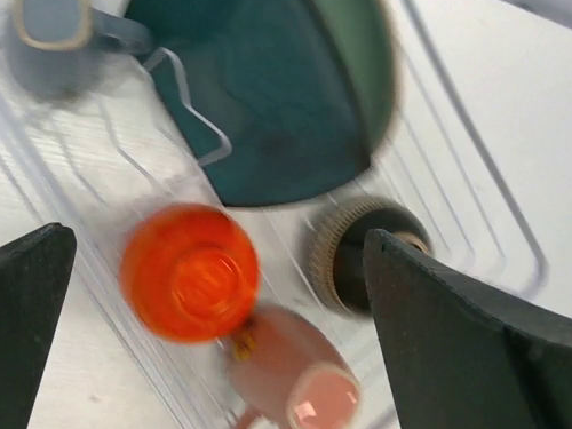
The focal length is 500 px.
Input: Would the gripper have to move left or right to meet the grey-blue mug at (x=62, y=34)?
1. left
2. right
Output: 1
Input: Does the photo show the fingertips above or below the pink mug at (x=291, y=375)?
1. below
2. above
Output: 2
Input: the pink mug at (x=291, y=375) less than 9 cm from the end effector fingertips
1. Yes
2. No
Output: 2
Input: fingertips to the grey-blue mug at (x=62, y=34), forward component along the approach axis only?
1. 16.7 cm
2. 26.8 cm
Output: 1
